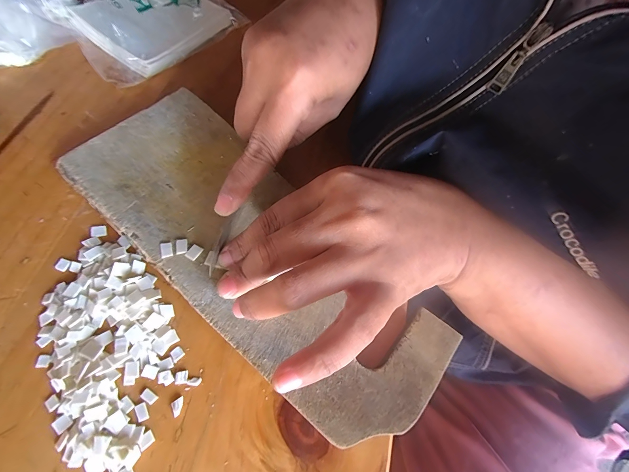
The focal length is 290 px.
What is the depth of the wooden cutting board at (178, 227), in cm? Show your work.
Endpoints: (114, 125), (417, 420)
Real span ~ 26.5 cm
Span in pixels = sqrt((417 - 114)**2 + (420 - 125)**2) = 423 px
Depth = focal length * real span / span in pixels = 290 * 26.5 / 423 = 18.2 cm
